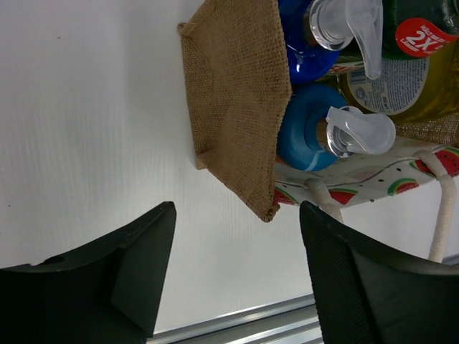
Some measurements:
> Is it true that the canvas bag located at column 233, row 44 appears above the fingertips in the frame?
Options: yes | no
yes
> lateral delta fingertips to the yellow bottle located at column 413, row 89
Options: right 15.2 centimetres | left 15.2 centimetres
right 15.2 centimetres
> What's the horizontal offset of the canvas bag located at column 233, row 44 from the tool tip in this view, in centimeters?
left 0.2 centimetres
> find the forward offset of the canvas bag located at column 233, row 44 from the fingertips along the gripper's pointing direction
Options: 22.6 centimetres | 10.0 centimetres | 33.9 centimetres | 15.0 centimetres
10.0 centimetres
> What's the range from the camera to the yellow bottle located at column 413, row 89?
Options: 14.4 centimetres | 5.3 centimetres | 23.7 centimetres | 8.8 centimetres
23.7 centimetres
